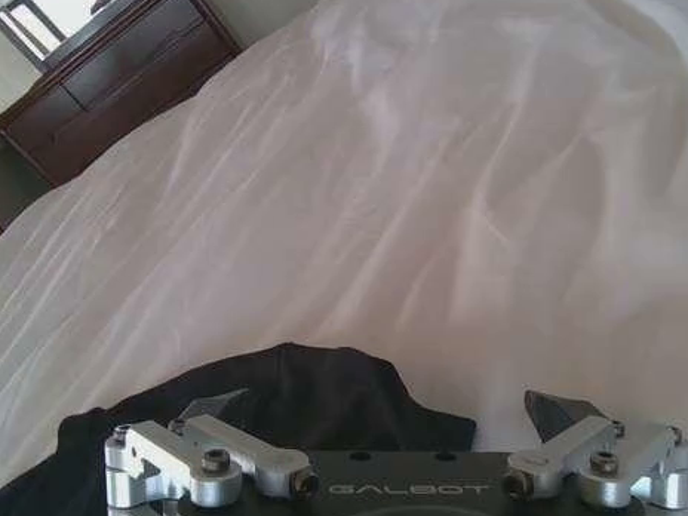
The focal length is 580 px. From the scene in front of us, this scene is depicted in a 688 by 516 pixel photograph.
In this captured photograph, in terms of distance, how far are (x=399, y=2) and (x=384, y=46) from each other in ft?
0.37

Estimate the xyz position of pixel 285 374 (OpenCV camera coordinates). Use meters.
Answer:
(-0.031, 0.062, 0.310)

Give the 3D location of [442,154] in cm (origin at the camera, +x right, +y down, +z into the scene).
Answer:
(6.8, -7.0, 39.7)

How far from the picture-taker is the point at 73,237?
863 millimetres

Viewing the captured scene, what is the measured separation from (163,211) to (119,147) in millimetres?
664

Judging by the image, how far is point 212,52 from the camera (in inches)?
107.65

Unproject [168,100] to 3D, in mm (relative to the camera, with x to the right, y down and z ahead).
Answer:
(-834, -751, 2792)

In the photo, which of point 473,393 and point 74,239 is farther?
point 74,239

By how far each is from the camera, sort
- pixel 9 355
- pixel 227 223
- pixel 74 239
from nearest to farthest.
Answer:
pixel 227 223 → pixel 9 355 → pixel 74 239

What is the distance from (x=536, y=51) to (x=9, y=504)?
1.547 feet

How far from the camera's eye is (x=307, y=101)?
67.2 cm

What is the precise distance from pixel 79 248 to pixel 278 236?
0.44 meters

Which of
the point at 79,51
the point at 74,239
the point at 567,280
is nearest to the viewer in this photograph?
the point at 567,280

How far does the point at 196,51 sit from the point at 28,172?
1122 millimetres

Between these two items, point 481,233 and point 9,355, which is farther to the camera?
point 9,355

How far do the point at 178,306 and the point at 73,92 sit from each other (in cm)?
264.4

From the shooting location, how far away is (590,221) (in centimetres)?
25.9

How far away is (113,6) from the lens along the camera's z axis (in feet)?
9.80

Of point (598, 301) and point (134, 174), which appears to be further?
point (134, 174)

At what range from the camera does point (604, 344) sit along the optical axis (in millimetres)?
211

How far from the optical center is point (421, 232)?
1.147 ft

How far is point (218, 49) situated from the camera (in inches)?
107.72

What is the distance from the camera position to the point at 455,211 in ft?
1.12
